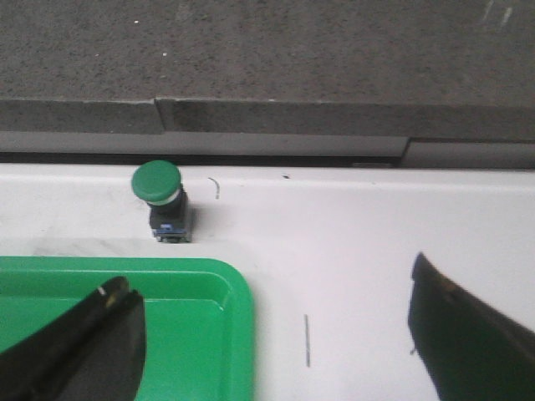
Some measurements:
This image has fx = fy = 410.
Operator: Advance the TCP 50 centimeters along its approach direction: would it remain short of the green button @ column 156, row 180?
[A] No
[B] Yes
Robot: A
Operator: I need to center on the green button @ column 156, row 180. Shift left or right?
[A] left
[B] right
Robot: A
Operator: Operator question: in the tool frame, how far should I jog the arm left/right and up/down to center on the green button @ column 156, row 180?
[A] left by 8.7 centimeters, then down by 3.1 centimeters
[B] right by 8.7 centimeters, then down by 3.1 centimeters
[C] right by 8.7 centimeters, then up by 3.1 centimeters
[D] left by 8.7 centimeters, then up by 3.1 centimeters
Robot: A
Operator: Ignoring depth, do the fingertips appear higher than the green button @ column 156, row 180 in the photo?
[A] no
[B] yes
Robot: A
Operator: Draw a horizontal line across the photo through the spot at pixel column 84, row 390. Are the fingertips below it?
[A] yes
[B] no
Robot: B
